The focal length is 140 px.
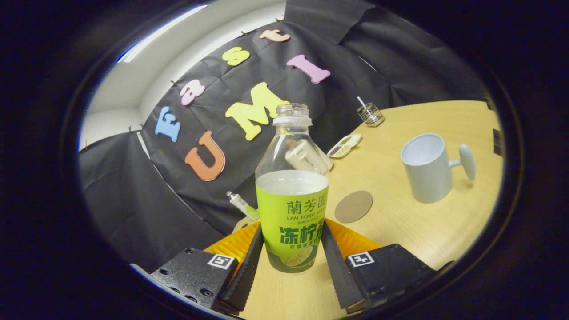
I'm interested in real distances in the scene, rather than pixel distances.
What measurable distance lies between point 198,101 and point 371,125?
3.482ft

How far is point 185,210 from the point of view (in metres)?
0.721

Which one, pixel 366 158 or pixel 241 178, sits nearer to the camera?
pixel 366 158

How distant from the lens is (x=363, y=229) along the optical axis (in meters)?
0.203

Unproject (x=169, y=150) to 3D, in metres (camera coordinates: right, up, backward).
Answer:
(-0.896, 0.104, -0.791)

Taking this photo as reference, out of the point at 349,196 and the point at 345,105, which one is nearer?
the point at 349,196

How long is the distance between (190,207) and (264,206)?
0.993 metres

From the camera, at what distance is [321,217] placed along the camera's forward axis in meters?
0.112

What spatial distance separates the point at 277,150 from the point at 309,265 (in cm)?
14.2

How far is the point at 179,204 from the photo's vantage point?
28.13 inches

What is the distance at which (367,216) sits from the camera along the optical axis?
0.733 ft

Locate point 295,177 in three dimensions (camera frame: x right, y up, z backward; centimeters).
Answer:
(0.5, -1.2, -10.1)

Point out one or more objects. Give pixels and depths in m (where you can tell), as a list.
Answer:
- bottle [291,213]: 0.099 m
- pale wooden table [400,231]

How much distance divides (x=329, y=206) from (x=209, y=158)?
0.788 m

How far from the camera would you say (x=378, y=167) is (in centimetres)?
32.8

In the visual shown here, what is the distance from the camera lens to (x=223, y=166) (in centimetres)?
82.4

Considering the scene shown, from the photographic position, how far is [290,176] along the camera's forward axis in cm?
10.1
